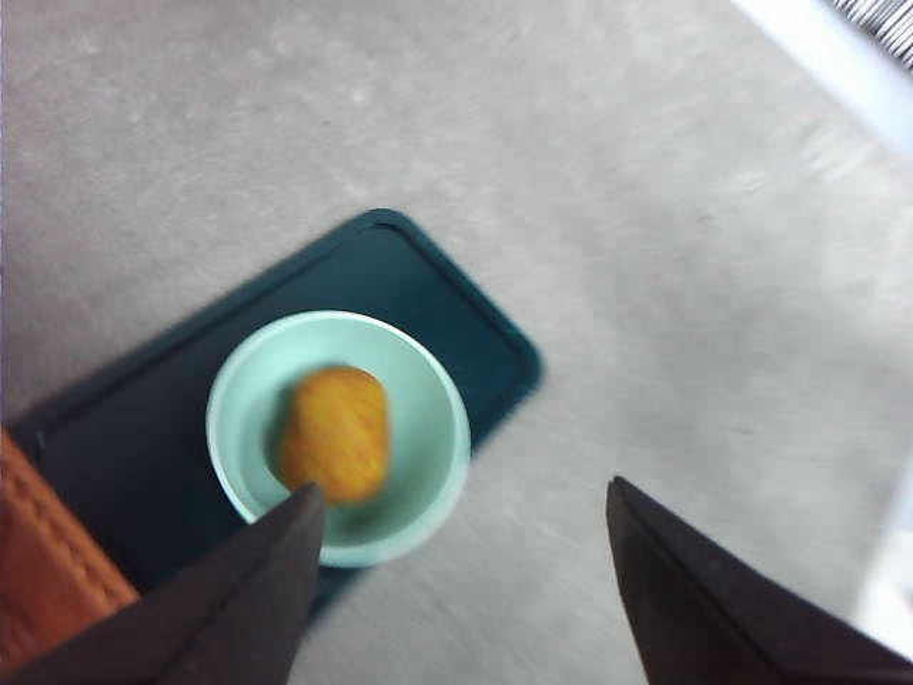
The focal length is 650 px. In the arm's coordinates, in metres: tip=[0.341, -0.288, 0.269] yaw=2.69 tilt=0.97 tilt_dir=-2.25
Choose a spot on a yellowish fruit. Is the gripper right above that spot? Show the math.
Yellowish fruit: at (335, 433)
Spot straight below the gripper: (319, 662)
Offset right in the image ≈ -0.010 m (measured parallel to the ground, though from here the point appears right of the landing spot)
Offset up in the image ≈ 0.095 m
Image right, in the arm's axes = (cos(yaw), sin(yaw)) = (cos(2.69), sin(2.69)) = (-0.900, 0.436)
Image up, in the arm's axes = (-sin(yaw), cos(yaw)) = (-0.436, -0.900)
Move = offset right * image right + offset up * image up = -0.010 * (-0.900, 0.436) + 0.095 * (-0.436, -0.900) = (-0.032, -0.090) m
Goal = tip + move = (0.341, -0.288) + (-0.032, -0.090) = (0.309, -0.378) m
Length of the move = sqrt((-0.032)^2 + (-0.090)^2) = 0.096 m
Lined up (within 0.02 m)? 0.096 >= 0.02, so no
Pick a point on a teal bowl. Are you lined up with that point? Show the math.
Teal bowl: at (417, 398)
Spot straight below the gripper: (319, 662)
Offset right in the image ≈ 0.033 m
Offset up in the image ≈ 0.125 m
Image right, in the arm's axes = (cos(yaw), sin(yaw)) = (cos(2.69), sin(2.69)) = (-0.900, 0.436)
Image up, in the arm's axes = (-sin(yaw), cos(yaw)) = (-0.436, -0.900)
Move = offset right * image right + offset up * image up = 0.033 * (-0.900, 0.436) + 0.125 * (-0.436, -0.900) = (-0.084, -0.098) m
Goal = tip + move = (0.341, -0.288) + (-0.084, -0.098) = (0.257, -0.386) m
Length of the move = sqrt((-0.084)^2 + (-0.098)^2) = 0.129 m
Lined up (within 0.02 m)? 0.129 >= 0.02, so no
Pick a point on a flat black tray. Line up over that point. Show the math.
Flat black tray: at (415, 273)
Spot straight below the gripper: (319, 662)
Offset right in the image ≈ 0.034 m
Offset up in the image ≈ 0.234 m
Image right, in the arm's axes = (cos(yaw), sin(yaw)) = (cos(2.69), sin(2.69)) = (-0.900, 0.436)
Image up, in the arm's axes = (-sin(yaw), cos(yaw)) = (-0.436, -0.900)
Move = offset right * image right + offset up * image up = 0.034 * (-0.900, 0.436) + 0.234 * (-0.436, -0.900) = (-0.133, -0.196) m
Goal = tip + move = (0.341, -0.288) + (-0.133, -0.196) = (0.208, -0.484) m
Length of the move = sqrt((-0.133)^2 + (-0.196)^2) = 0.237 m
Already lined up (within 0.02 m)? 0.237 >= 0.02, so no
